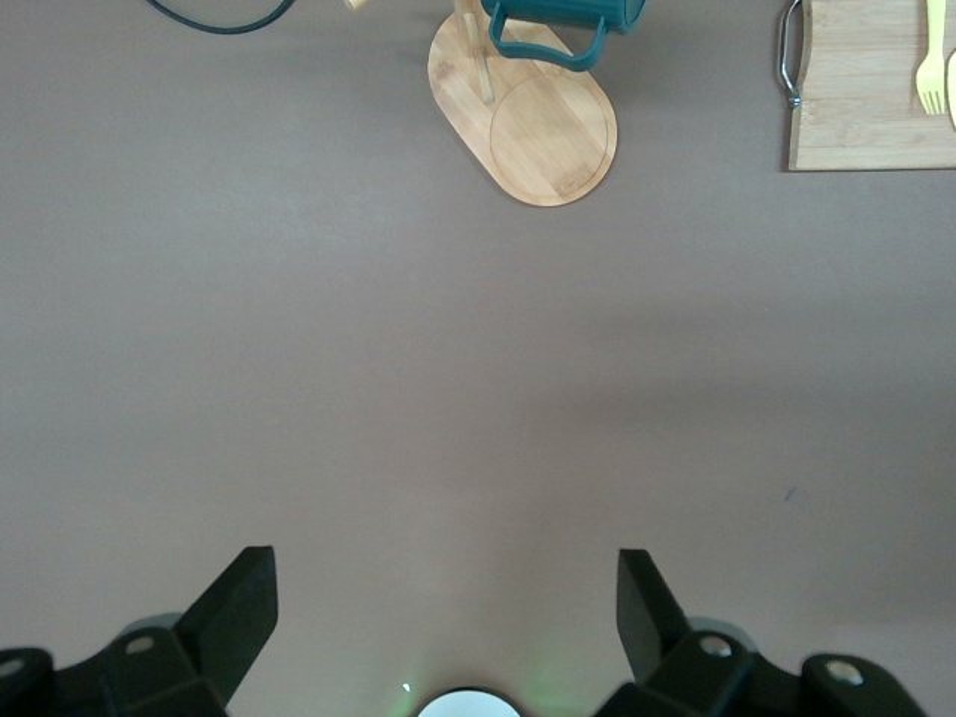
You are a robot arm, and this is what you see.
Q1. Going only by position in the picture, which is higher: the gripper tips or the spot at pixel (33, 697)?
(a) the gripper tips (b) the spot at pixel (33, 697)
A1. a

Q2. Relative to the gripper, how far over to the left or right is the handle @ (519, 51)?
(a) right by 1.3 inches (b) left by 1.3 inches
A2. a

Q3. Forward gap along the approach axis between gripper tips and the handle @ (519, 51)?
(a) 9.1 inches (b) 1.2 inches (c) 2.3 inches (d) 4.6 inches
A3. a

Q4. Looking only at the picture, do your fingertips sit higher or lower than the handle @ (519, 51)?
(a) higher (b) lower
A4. b

